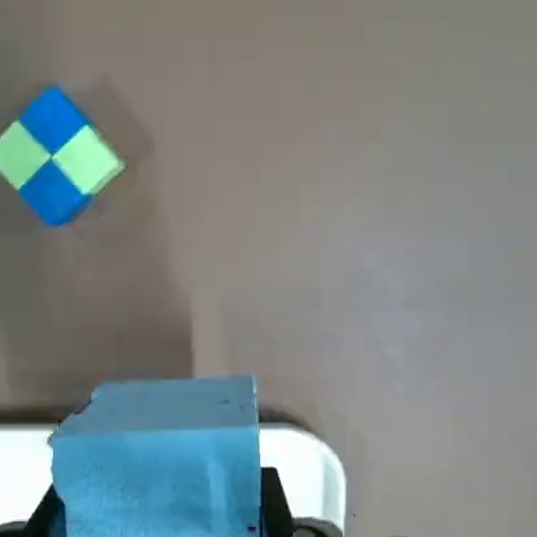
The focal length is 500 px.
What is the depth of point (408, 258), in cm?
22.9
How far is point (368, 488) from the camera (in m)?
0.252
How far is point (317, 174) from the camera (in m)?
0.222
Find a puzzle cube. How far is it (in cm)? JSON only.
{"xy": [49, 154], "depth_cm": 20.1}
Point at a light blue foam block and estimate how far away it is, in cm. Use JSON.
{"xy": [155, 471], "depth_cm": 12.5}
